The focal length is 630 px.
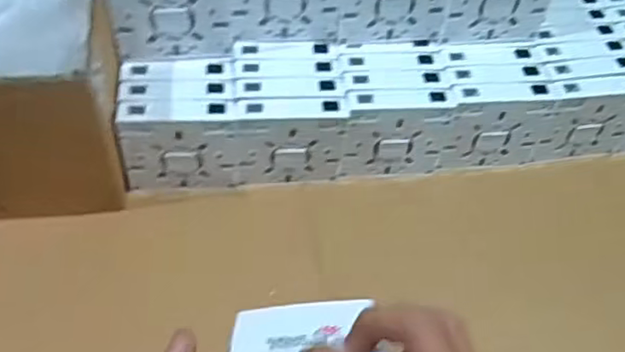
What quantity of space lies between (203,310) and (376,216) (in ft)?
0.54

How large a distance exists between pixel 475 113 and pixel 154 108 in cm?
25.1

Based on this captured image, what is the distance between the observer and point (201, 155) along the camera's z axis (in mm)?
496

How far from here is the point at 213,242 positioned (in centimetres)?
48.7

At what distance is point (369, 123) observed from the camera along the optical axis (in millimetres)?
497

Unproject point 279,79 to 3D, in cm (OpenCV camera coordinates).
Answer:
(-2.6, -7.6, 49.7)

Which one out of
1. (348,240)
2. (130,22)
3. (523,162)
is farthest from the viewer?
(523,162)

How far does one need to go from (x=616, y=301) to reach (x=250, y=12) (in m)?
0.44

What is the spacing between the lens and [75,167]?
0.44m

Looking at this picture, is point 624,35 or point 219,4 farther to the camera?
point 624,35

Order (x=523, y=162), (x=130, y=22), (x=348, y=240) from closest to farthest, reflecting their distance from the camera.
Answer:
(x=130, y=22), (x=348, y=240), (x=523, y=162)

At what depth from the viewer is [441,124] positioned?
511mm

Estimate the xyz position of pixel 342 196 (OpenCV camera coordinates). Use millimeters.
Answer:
(26, 18, 535)

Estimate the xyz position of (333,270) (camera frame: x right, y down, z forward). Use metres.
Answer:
(0.016, 0.074, 0.496)

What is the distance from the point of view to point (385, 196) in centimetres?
54.1

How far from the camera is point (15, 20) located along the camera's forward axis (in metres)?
0.41

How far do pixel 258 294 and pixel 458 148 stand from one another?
0.21 m

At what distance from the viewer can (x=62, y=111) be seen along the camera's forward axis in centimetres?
40.4

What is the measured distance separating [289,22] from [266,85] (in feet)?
0.19

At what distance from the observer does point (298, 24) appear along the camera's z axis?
50.9 cm

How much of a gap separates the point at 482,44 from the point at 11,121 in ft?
1.23

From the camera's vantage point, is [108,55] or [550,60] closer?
[108,55]

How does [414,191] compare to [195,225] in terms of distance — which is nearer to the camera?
[195,225]
